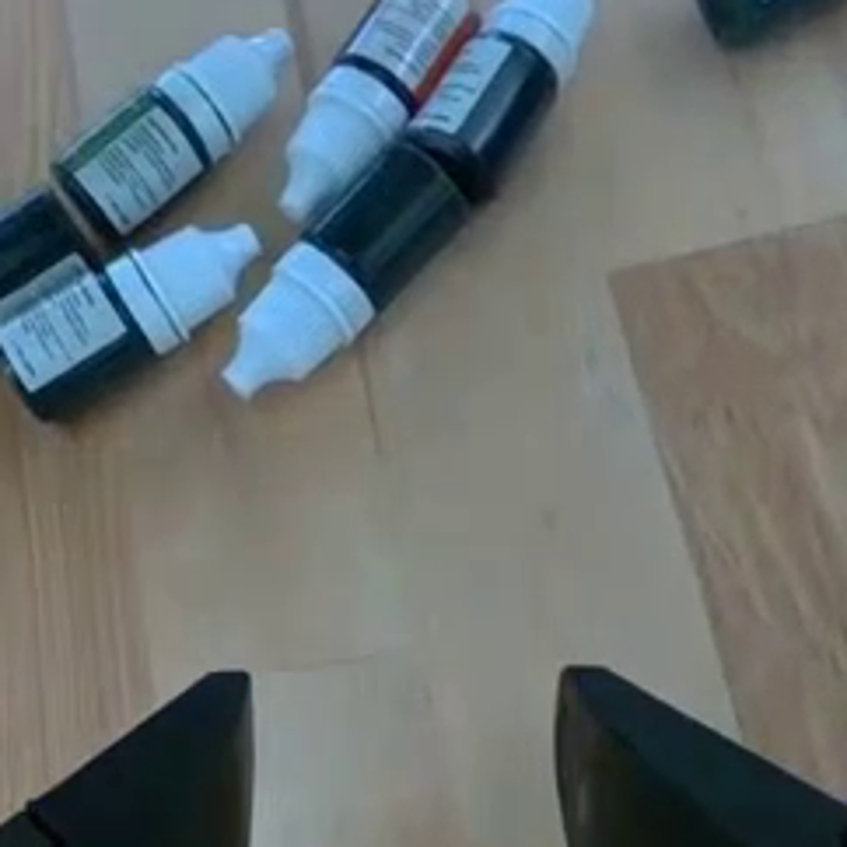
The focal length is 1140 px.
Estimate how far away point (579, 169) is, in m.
0.199
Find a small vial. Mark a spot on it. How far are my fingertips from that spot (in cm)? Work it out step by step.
Where the fingertips would meet: pixel (413, 728), depth: about 11.0 cm
Small vial: pixel (421, 22), depth: about 19.2 cm
Forward = object depth - fingertip depth = 19.2 - 11.0 = 8.2 cm
Right of the fingertips: about 0.9 cm
Down from the fingertips: about -10.6 cm
Total distance = sqrt(forward^2 + right^2 + down^2) = sqrt(8.2^2 + 0.9^2 + (-10.6)^2) = 13.4 cm
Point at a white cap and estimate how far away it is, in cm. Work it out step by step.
Position in the image: (306, 320)
Opposite edges: (230, 387), (346, 271)
Size in pixels = sqrt((346 - 230)^2 + (387 - 271)^2) = 164 px
Real size: about 2.7 cm
Distance from the camera = focal length * real size / size in pixels = 1140 * 2.7 / 164 = 18.8 cm
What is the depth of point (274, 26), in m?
0.220
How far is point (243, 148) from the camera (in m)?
0.212
